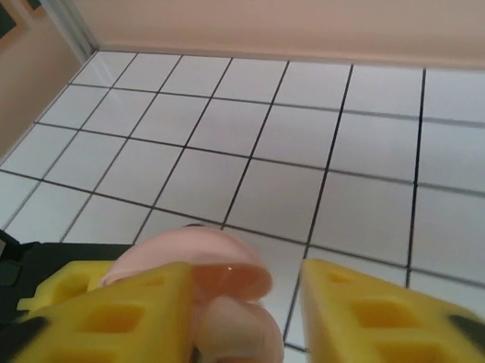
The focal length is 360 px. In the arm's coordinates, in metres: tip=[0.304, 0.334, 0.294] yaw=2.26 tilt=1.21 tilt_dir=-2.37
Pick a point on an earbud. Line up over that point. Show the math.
Earbud: pixel (231, 328)
Where the gripper would land: (251, 290)
Offset right in the image ~ -0.007 m
Offset up in the image ~ -0.008 m
Image right, in the arm's axes = (cos(yaw), sin(yaw)) = (cos(2.26), sin(2.26)) = (-0.636, 0.772)
Image up, in the arm's axes = (-sin(yaw), cos(yaw)) = (-0.772, -0.636)
Move = offset right * image right + offset up * image up = -0.007 * (-0.636, 0.772) + (-0.008) * (-0.772, -0.636) = (0.011, 0.000) m
Goal = tip + move = (0.304, 0.334) + (0.011, 0.000) = (0.315, 0.334) m
Length of the move = sqrt(0.011**2 + 0.000**2) = 0.011 m
Lined up before moving (within 0.02 m)? 0.011 < 0.02, so yes
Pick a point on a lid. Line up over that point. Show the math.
Lid: pixel (190, 261)
Where the gripper would land: (251, 290)
Offset right in the image ~ -0.014 m
Offset up in the image ~ 0.005 m
Image right, in the arm's axes = (cos(yaw), sin(yaw)) = (cos(2.26), sin(2.26)) = (-0.636, 0.772)
Image up, in the arm's axes = (-sin(yaw), cos(yaw)) = (-0.772, -0.636)
Move = offset right * image right + offset up * image up = -0.014 * (-0.636, 0.772) + 0.005 * (-0.772, -0.636) = (0.005, -0.014) m
Goal = tip + move = (0.304, 0.334) + (0.005, -0.014) = (0.309, 0.320) m
Length of the move = sqrt(0.005**2 + (-0.014)**2) = 0.015 m
Lined up before moving (within 0.02 m)? 0.015 < 0.02, so yes
